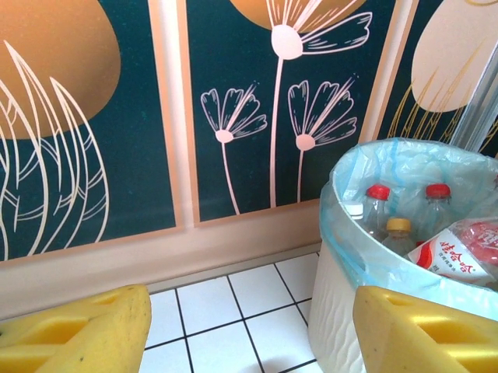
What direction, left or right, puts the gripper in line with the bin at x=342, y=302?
Right, judging by the image.

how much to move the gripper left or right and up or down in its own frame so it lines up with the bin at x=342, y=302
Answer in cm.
Go 10.7 cm to the right and 20.3 cm down.

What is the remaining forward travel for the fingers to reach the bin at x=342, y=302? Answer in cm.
That'd be 18.9 cm.

